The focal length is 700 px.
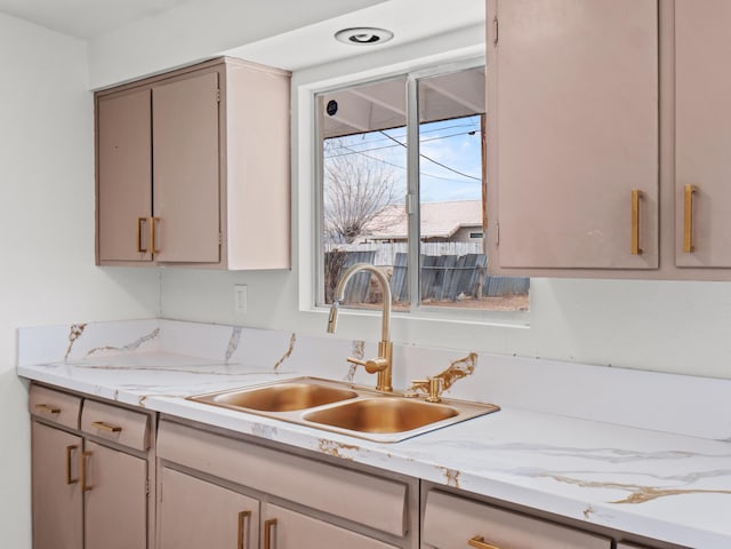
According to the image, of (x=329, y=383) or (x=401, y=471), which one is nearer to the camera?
(x=401, y=471)

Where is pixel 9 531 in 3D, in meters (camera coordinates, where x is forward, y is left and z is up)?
(2.79, 1.42, -1.02)

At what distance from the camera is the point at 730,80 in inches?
55.0

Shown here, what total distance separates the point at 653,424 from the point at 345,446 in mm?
790

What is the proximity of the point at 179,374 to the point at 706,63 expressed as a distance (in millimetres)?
1995

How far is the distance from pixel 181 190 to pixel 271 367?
76cm

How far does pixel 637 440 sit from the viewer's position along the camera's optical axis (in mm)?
1686

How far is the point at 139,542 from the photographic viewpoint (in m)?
2.33

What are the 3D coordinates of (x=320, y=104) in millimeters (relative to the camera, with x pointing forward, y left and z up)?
(2773, 178, 670)

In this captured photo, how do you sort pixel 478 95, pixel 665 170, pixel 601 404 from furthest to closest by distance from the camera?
pixel 478 95 → pixel 601 404 → pixel 665 170

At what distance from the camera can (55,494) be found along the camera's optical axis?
2.70m

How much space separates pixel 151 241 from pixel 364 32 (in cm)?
117

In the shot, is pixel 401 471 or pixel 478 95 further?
pixel 478 95

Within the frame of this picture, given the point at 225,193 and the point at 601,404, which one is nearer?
the point at 601,404

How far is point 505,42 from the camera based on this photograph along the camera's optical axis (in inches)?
68.7

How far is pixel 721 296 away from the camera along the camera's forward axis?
1.71 metres

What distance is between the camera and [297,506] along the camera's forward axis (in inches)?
71.6

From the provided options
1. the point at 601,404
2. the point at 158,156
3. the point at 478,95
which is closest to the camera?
the point at 601,404

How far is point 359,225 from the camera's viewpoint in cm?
268

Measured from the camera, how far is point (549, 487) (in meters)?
1.34

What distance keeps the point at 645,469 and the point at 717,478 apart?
0.13 m

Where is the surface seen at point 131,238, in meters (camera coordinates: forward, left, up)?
(2.85, 0.95, 0.15)

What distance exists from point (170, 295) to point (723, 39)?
98.5 inches
